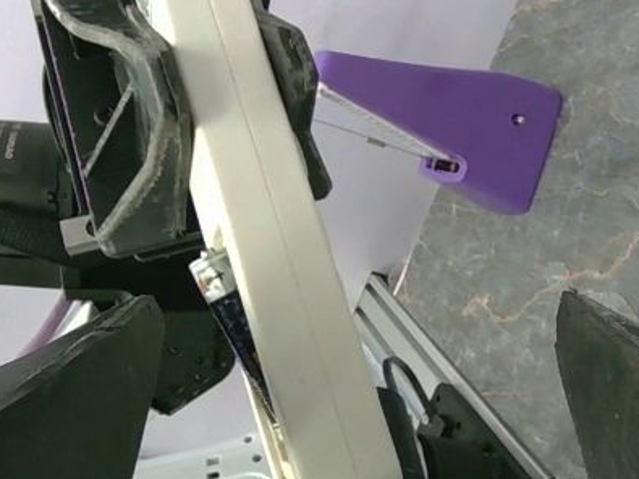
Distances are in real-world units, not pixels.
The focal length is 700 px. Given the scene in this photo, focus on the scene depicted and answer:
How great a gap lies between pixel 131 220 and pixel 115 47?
0.04 m

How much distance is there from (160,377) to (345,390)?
8.75 inches

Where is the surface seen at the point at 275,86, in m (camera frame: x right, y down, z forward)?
(-0.009, -0.032, 0.147)

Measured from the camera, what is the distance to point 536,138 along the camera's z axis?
0.56m

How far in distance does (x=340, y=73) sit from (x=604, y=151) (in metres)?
0.20

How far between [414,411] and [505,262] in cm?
15.8

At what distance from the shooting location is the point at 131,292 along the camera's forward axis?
0.32 m

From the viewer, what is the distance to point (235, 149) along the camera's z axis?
0.465 feet

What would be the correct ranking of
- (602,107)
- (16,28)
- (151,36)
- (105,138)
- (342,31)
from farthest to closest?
(342,31)
(16,28)
(602,107)
(105,138)
(151,36)

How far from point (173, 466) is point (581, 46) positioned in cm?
44.7

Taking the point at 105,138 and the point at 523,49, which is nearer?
the point at 105,138

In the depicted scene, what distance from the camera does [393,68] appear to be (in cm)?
52.7

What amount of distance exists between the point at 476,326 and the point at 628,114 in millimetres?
213

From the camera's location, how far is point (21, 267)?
1.004 ft

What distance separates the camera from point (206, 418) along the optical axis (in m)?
0.80

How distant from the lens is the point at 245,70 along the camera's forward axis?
146mm

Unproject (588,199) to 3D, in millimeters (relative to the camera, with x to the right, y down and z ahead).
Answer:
(200, -29, 506)

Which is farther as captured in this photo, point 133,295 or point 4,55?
point 4,55

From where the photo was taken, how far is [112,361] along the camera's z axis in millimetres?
123

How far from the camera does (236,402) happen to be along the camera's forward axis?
80.5 cm

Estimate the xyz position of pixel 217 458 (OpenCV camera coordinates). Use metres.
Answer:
(-0.066, 0.143, 0.462)

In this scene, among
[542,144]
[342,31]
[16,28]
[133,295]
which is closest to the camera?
[133,295]

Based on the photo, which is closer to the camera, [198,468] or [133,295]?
[133,295]
